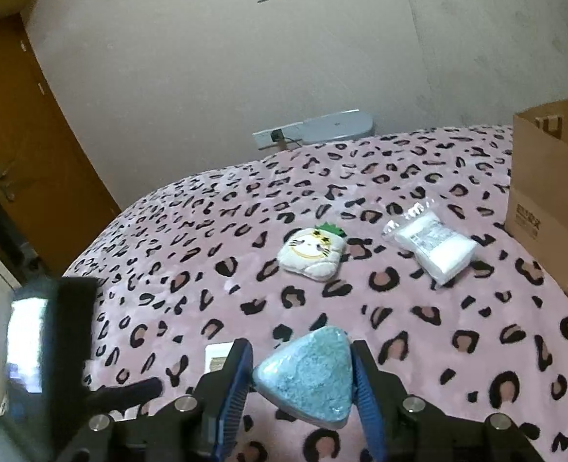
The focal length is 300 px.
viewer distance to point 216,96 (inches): 50.9
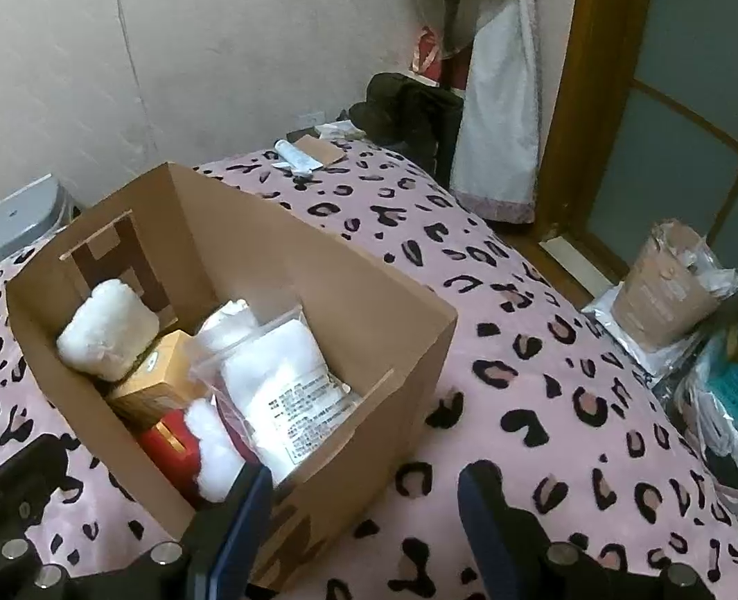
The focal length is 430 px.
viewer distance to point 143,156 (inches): 42.7
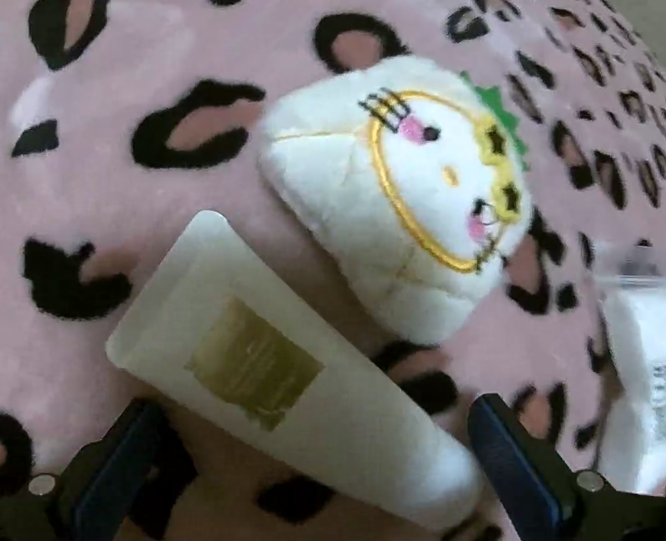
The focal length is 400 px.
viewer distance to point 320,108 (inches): 3.4
